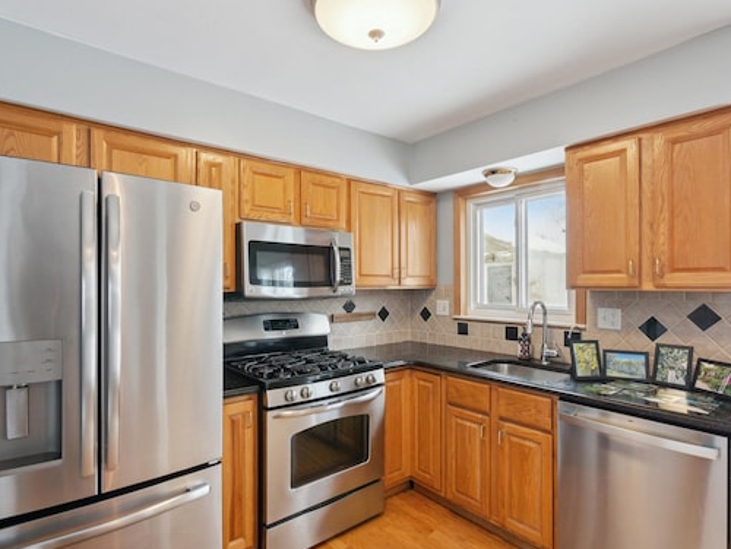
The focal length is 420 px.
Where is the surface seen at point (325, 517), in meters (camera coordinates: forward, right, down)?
(2.25, -0.22, 1.30)

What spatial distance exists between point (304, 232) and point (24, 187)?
4.70 feet

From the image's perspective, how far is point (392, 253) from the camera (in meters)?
3.10

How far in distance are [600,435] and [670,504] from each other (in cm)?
33

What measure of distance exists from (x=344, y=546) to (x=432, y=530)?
0.51 m

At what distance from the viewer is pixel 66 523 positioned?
135 cm

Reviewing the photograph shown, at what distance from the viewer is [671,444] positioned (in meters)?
1.63

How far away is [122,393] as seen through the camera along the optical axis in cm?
145

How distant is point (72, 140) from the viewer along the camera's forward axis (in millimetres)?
1851

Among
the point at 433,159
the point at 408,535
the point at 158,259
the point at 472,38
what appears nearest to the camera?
the point at 158,259

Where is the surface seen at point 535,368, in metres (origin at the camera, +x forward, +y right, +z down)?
(2.62, 1.06, 0.59)

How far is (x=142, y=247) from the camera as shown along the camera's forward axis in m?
1.50

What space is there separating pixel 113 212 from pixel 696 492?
237 cm

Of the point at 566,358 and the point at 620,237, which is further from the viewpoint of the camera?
the point at 566,358

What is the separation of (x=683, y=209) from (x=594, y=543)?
1.55 metres

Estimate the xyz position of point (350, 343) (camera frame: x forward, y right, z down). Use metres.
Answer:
(3.19, -0.12, 0.53)

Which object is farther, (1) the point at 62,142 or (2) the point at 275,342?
(2) the point at 275,342

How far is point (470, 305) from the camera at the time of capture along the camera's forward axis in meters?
3.27

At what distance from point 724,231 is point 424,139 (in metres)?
1.86

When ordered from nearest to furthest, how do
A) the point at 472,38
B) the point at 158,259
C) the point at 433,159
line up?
the point at 158,259 < the point at 472,38 < the point at 433,159

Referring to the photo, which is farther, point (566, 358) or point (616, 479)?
point (566, 358)

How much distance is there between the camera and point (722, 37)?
1731mm

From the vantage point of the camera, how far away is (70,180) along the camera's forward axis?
4.47ft
